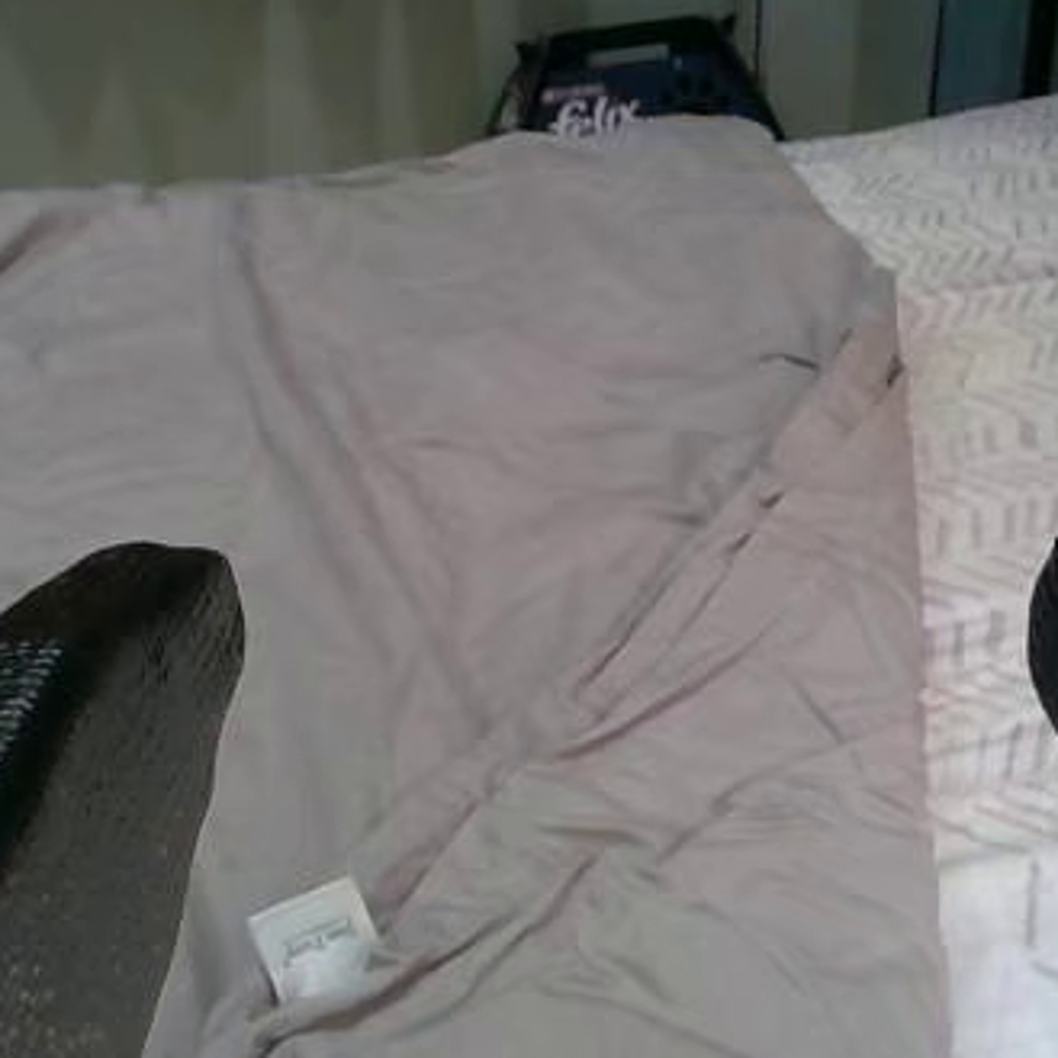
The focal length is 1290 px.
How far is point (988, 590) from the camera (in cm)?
59.6
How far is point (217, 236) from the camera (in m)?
0.979
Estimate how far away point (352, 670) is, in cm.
55.4
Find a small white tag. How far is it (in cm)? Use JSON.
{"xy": [313, 940], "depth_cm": 40.4}
